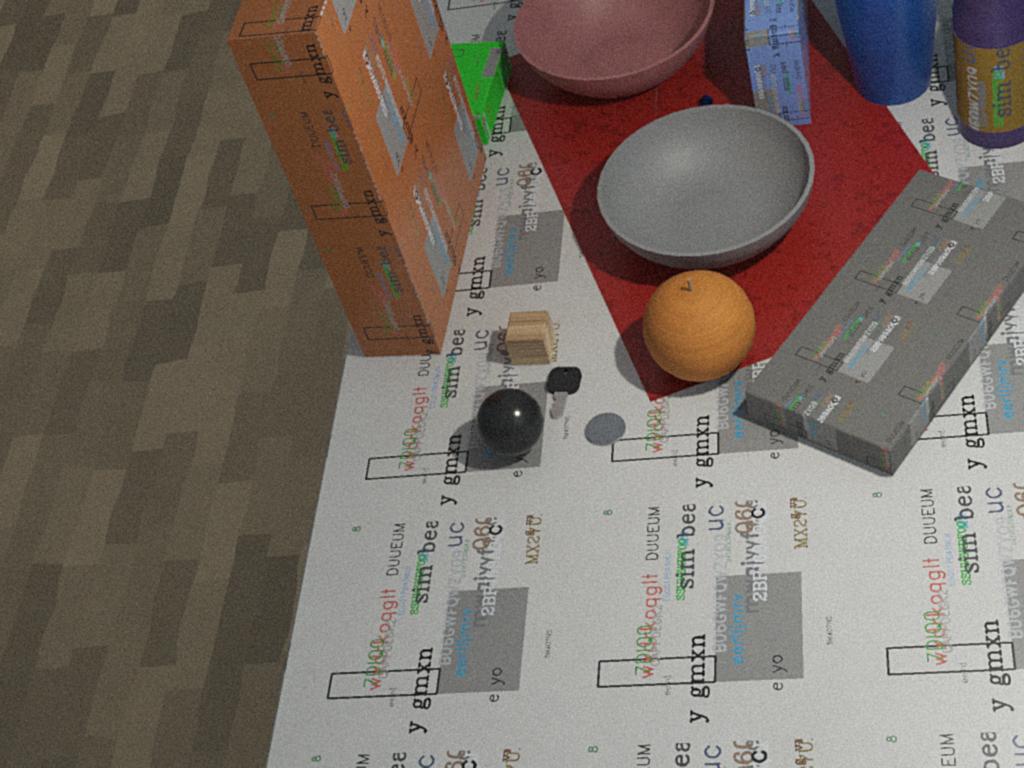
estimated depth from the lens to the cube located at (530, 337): 114.0 cm
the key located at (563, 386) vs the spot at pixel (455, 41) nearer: The key located at (563, 386)
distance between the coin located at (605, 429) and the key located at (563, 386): 4.8 cm
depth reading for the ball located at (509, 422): 108.1 cm
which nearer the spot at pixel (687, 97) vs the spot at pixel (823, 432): The spot at pixel (823, 432)
